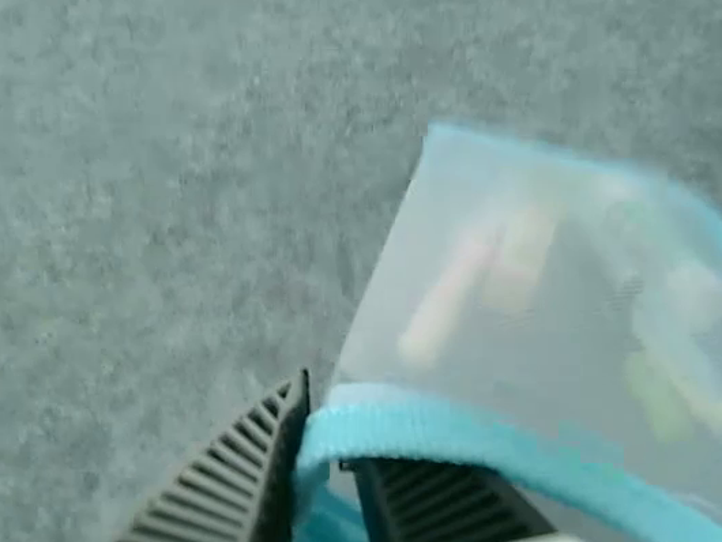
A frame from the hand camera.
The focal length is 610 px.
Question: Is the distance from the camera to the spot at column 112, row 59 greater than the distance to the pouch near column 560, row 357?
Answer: Yes.

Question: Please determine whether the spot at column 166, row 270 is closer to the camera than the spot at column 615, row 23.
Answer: Yes.

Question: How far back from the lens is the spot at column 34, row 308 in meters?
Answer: 0.231 meters.

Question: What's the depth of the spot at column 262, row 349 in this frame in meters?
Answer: 0.218 meters.

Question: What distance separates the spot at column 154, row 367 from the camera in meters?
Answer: 0.217 meters.

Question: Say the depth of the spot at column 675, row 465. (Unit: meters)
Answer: 0.174 meters.

